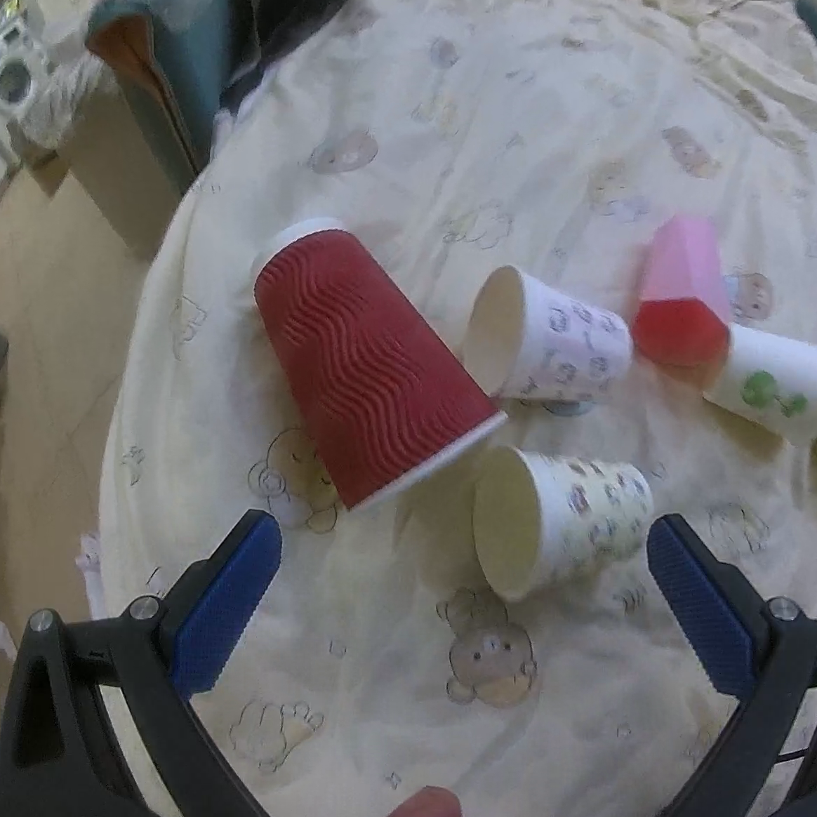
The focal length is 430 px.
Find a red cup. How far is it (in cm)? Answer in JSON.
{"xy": [391, 408], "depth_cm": 16.4}
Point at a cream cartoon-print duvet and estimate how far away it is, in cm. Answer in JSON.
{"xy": [528, 104], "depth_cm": 34.2}
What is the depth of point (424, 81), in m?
0.32
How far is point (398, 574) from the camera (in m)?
0.21
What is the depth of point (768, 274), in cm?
29.1
